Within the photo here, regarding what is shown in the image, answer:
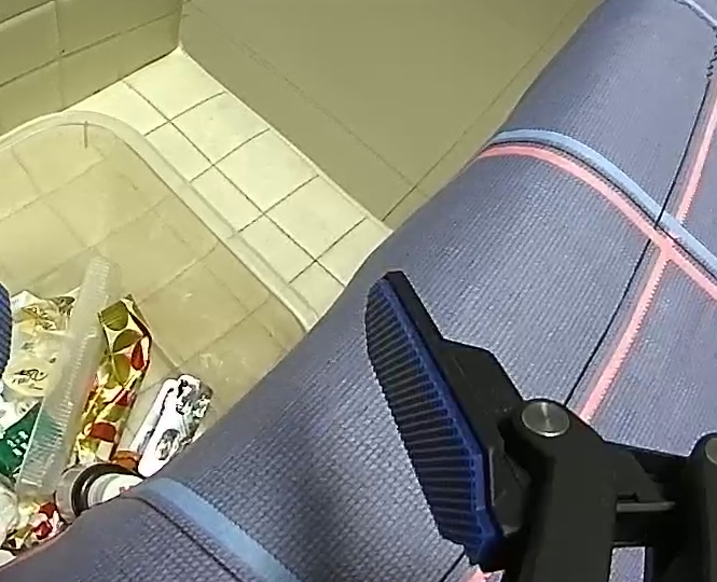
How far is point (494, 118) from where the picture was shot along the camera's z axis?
133.0cm

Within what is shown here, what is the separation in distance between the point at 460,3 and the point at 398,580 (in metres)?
1.52

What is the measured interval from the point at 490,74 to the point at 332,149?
44.8 centimetres

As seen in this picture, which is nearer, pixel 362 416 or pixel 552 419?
pixel 552 419

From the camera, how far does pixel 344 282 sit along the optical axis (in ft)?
1.77

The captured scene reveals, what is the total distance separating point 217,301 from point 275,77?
2.951 feet

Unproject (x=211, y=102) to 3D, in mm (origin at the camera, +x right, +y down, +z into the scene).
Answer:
(-131, -170, 573)

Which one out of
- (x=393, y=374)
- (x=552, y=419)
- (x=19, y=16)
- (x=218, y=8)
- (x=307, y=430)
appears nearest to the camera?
(x=552, y=419)

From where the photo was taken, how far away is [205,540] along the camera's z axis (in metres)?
0.15

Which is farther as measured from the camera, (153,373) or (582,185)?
(153,373)

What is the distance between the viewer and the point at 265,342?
0.44 m

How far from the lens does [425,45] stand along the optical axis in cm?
136.1

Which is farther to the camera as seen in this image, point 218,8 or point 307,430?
point 218,8

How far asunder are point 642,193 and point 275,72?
108.9 cm

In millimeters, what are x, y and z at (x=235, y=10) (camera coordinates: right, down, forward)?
(-241, -571, 1253)

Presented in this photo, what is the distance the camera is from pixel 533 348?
19.0 centimetres

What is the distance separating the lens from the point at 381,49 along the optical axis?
1.32m

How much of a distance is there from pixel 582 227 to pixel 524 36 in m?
1.43

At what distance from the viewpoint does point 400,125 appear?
124.7 centimetres

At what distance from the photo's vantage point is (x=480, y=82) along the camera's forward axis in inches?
53.65

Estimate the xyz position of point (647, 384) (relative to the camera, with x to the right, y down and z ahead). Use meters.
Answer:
(0.093, 0.034, 0.198)

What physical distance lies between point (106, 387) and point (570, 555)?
38.2 centimetres

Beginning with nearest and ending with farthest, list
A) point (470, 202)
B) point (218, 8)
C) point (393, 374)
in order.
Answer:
point (393, 374) < point (470, 202) < point (218, 8)
